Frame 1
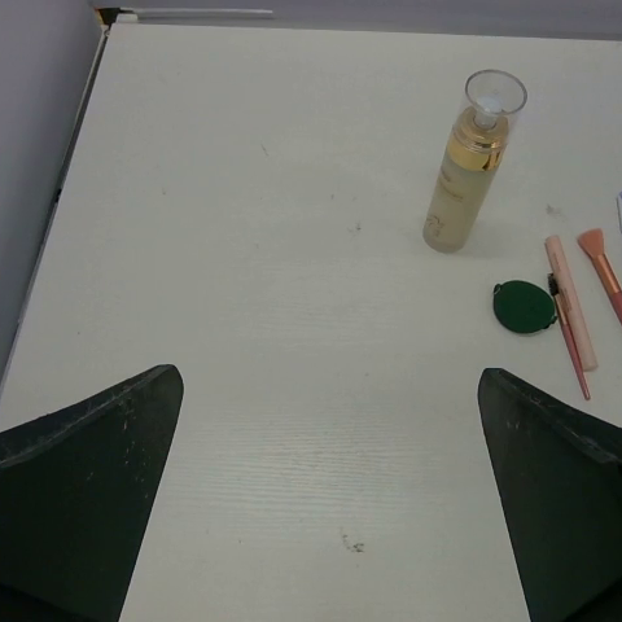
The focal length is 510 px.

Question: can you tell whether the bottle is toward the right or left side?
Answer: Right

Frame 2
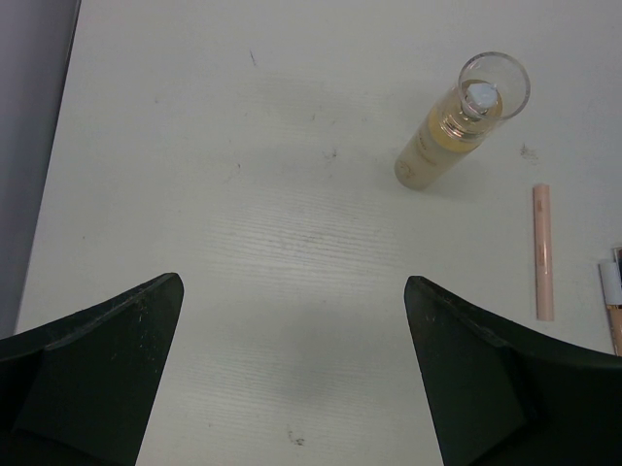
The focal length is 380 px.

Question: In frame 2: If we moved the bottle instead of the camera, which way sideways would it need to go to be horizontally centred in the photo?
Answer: Left

